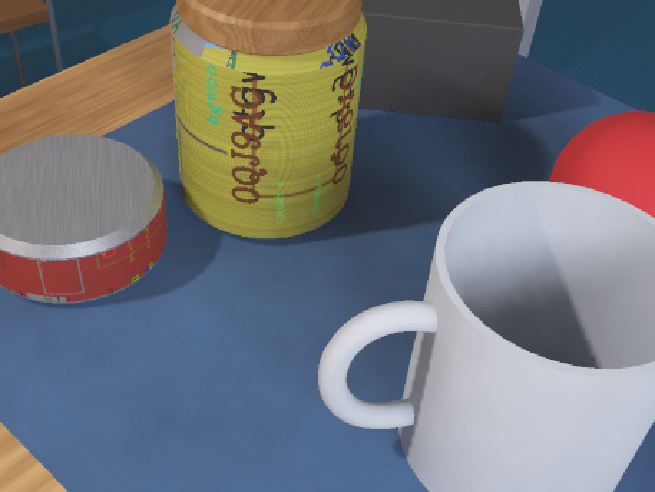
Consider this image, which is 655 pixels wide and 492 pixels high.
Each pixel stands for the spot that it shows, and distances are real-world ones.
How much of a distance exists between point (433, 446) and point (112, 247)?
6.17 inches

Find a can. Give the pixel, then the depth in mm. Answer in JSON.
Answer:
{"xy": [69, 218], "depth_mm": 365}

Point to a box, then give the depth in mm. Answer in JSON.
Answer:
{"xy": [436, 33], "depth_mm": 464}

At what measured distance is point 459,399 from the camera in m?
0.28

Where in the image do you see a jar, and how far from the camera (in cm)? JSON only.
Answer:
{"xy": [267, 83], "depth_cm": 34.8}

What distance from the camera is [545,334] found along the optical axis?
0.36 metres

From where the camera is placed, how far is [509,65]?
0.47 metres

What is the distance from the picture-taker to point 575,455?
274 mm

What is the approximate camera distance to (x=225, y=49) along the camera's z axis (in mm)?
347

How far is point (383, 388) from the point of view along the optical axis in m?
0.35

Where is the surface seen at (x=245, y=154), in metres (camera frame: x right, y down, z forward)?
(-0.036, -0.040, 0.373)

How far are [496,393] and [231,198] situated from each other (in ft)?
0.57

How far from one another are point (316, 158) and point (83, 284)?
11.5 centimetres

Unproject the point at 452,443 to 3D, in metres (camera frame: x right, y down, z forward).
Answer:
(0.043, 0.068, 0.294)

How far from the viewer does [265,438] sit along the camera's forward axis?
1.092ft

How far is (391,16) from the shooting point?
0.46m

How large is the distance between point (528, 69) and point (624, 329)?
10.37 inches
